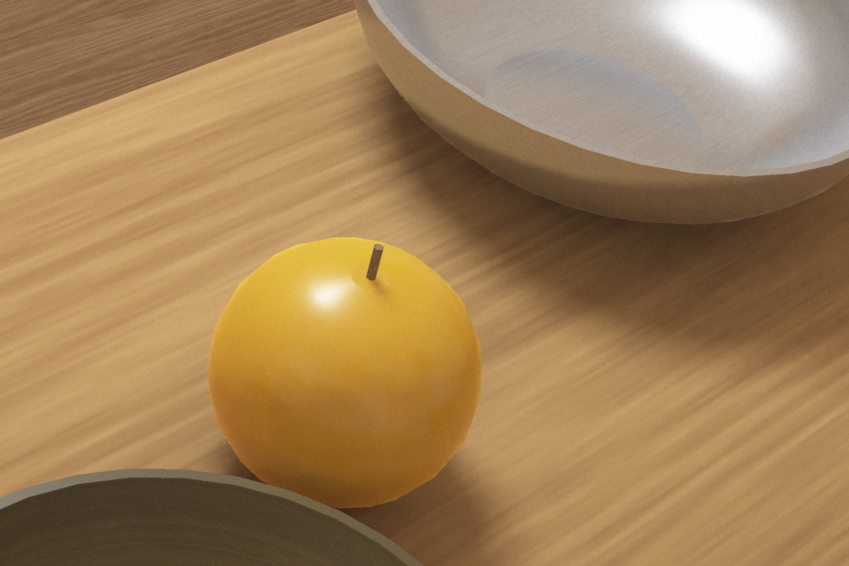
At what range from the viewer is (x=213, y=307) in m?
0.595

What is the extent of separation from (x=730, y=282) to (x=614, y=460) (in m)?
0.103

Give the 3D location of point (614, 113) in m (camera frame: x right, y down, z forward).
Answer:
(0.067, -0.060, 0.714)

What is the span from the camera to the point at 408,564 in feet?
1.607

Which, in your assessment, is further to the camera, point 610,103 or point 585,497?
point 610,103

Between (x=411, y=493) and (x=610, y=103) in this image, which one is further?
(x=610, y=103)

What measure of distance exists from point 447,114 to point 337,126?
65 millimetres

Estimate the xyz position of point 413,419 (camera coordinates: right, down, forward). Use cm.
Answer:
(-0.3, 3.4, 50.7)

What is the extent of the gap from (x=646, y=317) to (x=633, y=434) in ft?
0.182

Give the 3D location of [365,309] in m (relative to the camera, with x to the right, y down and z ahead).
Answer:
(-0.015, 0.007, 0.507)

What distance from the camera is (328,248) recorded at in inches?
20.65

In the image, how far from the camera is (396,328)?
19.94 inches

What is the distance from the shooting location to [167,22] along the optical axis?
220.7 centimetres

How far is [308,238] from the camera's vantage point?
629 mm

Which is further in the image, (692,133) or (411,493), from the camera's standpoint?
(692,133)

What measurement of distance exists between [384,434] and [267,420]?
1.16 inches

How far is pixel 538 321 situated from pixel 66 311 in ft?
0.474

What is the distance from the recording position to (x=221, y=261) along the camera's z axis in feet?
2.007

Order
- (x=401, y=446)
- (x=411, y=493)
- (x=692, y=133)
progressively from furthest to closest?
(x=692, y=133)
(x=411, y=493)
(x=401, y=446)

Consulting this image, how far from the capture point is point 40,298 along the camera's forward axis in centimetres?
58.1

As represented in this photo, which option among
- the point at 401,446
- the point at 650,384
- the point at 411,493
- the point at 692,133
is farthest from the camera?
the point at 692,133

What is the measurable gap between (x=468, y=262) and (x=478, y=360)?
0.113m

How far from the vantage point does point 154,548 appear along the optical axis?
494 millimetres
